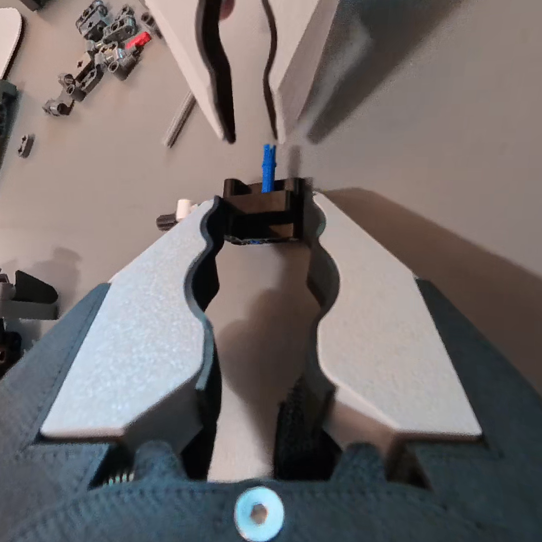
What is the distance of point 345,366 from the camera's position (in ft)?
0.24

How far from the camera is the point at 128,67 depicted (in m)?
0.21

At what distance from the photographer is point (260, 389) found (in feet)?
0.49

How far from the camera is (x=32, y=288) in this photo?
0.19m

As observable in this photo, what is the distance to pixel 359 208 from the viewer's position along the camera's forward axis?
144 mm

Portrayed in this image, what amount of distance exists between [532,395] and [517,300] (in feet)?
0.19

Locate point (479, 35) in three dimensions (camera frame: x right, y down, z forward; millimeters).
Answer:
(73, -84, 135)

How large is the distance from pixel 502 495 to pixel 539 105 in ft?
0.39

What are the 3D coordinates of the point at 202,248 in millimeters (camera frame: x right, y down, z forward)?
(-19, -7, 104)

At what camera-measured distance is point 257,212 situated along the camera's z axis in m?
0.14

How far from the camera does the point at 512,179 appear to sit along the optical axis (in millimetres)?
124

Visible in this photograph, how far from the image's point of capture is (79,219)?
0.21 metres

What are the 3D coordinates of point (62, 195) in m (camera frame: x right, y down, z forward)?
(-0.121, -0.045, 0.220)

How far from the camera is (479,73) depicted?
133mm
